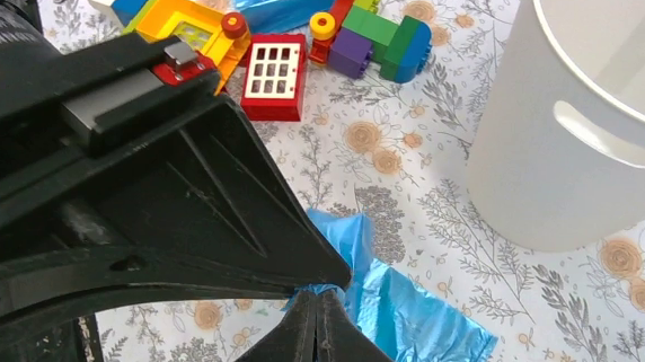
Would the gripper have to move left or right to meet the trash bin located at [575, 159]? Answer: Right
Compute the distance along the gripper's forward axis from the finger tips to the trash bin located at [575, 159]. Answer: Roughly 131 millimeters
